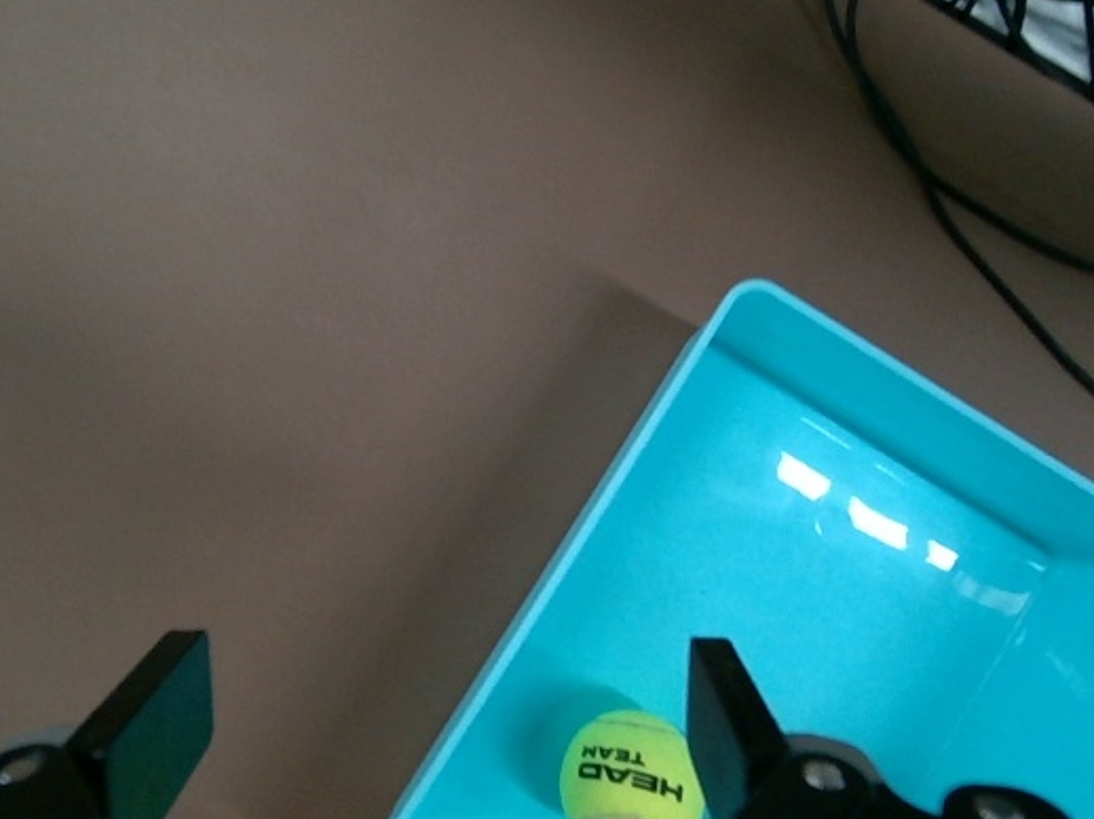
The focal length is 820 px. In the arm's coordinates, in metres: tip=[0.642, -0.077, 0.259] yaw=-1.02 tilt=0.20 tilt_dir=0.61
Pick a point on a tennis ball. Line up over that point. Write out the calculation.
Tennis ball: at (634, 803)
Spot straight below the gripper: (491, 517)
Offset right in the picture ≈ 0.062 m
Offset up in the picture ≈ -0.118 m
Picture right, in the arm's axes = (cos(yaw), sin(yaw)) = (cos(-1.02), sin(-1.02)) = (0.523, -0.852)
Picture up, in the arm's axes = (-sin(yaw), cos(yaw)) = (0.852, 0.523)
Move = offset right · picture right + offset up · picture up = 0.062 · (0.523, -0.852) + (-0.118) · (0.852, 0.523) = (-0.068, -0.115) m
Target = tip + move = (0.642, -0.077) + (-0.068, -0.115) = (0.574, -0.192) m
Distance to move = √((-0.068)² + (-0.115)²) = 0.134 m
Lined up before moving (within 0.02 m)? 0.134 ≥ 0.02, so no
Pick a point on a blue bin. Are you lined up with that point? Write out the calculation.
Blue bin: at (938, 602)
Spot straight below the gripper: (491, 517)
Offset right in the picture ≈ 0.232 m
Offset up in the picture ≈ -0.047 m
Picture right, in the arm's axes = (cos(yaw), sin(yaw)) = (cos(-1.02), sin(-1.02)) = (0.523, -0.852)
Picture up, in the arm's axes = (-sin(yaw), cos(yaw)) = (0.852, 0.523)
Move = offset right · picture right + offset up · picture up = 0.232 · (0.523, -0.852) + (-0.047) · (0.852, 0.523) = (0.081, -0.222) m
Target = tip + move = (0.642, -0.077) + (0.081, -0.222) = (0.723, -0.299) m
Distance to move = √(0.081² + (-0.222)²) = 0.236 m
Lined up (within 0.02 m)? 0.236 ≥ 0.02, so no
